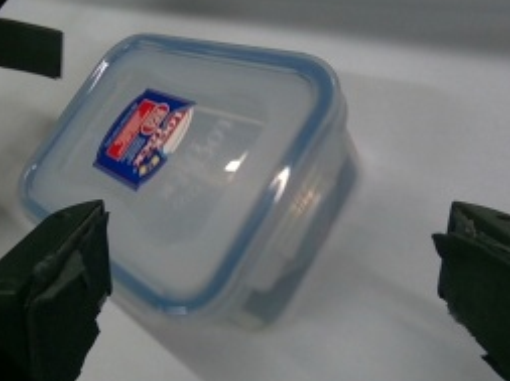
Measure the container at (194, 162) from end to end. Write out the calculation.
True size: about 9.2 cm
Edges: (118, 291), (283, 52)
Size in the image = sqrt((283 - 118)^2 + (291 - 52)^2) = 290 px
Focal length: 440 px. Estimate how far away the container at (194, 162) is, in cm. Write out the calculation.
Distance = focal length * true size / size in the image = 440 * 9.2 / 290 = 14.0 cm
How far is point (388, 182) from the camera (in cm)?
15.9
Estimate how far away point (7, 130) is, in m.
0.321
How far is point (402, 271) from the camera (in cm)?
14.3
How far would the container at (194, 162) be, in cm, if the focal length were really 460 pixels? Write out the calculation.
Distance = focal length * true size / size in the image = 460 * 9.2 / 290 = 14.6 cm
